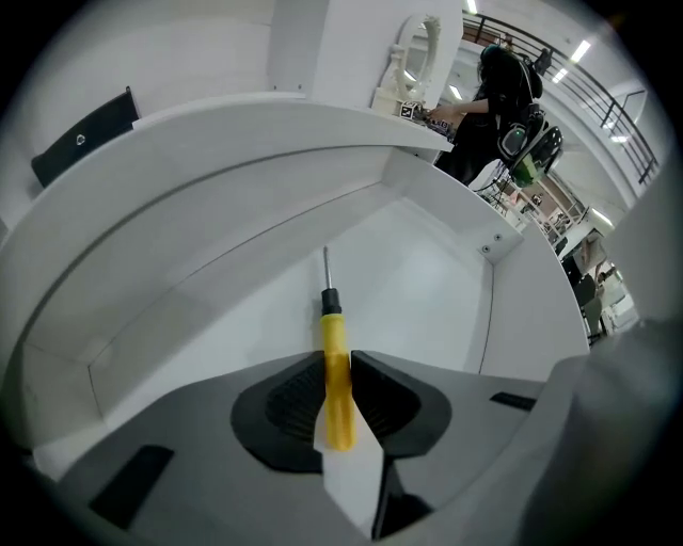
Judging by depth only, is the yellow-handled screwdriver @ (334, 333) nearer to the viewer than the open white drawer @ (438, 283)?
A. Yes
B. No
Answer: A. Yes
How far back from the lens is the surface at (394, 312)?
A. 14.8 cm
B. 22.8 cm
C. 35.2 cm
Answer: A. 14.8 cm
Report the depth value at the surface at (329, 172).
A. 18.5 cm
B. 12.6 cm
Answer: A. 18.5 cm
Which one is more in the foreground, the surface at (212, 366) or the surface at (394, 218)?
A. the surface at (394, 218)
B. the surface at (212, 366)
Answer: B. the surface at (212, 366)
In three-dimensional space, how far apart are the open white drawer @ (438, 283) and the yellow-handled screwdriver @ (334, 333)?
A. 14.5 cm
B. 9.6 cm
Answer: A. 14.5 cm
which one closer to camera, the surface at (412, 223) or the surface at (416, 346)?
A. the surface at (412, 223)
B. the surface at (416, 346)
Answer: B. the surface at (416, 346)
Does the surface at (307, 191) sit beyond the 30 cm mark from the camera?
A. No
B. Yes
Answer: A. No
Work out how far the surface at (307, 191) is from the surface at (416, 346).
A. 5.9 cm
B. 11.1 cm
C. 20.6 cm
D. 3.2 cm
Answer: C. 20.6 cm
